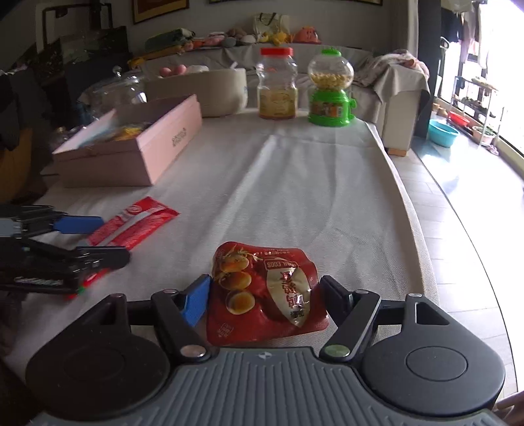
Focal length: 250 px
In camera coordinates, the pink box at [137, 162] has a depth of 26 cm.
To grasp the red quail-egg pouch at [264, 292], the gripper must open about 6 cm.
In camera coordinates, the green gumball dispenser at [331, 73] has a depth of 38 cm.
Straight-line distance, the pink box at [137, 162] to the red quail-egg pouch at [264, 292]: 23 cm.
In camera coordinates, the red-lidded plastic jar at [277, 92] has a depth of 42 cm.
